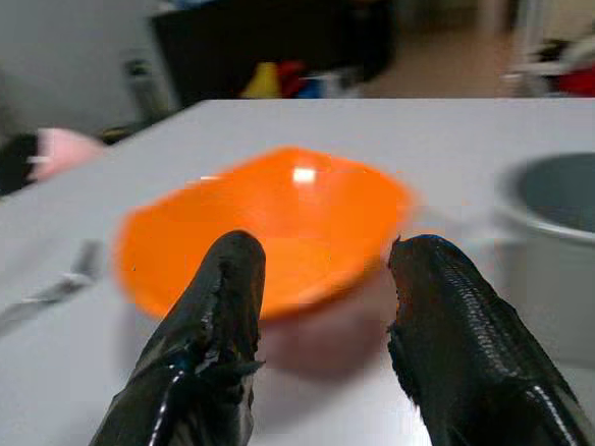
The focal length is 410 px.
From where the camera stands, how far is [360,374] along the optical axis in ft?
0.706

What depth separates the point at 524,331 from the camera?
6.4cm

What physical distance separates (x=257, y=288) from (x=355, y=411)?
13.7 centimetres

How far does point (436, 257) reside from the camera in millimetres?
82

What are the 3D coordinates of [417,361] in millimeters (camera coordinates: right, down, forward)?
(23, 27, 79)

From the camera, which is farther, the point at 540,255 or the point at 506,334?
the point at 540,255

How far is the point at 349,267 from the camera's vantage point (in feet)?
0.669

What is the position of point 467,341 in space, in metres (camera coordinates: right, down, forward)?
(0.026, 0.018, 0.064)

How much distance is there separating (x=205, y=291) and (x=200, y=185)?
10.67 inches

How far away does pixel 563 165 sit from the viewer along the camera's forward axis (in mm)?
204

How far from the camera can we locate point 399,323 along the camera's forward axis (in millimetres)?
90

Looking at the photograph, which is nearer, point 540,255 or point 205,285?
point 205,285

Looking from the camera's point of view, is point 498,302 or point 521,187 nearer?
point 498,302

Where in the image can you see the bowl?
(264, 228)

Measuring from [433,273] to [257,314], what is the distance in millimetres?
36

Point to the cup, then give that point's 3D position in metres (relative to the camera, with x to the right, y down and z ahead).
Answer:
(558, 247), at (0.104, 0.010, 0.164)

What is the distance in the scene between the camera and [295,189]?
32.9 cm

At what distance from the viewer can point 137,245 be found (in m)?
0.283

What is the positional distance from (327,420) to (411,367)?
135 mm
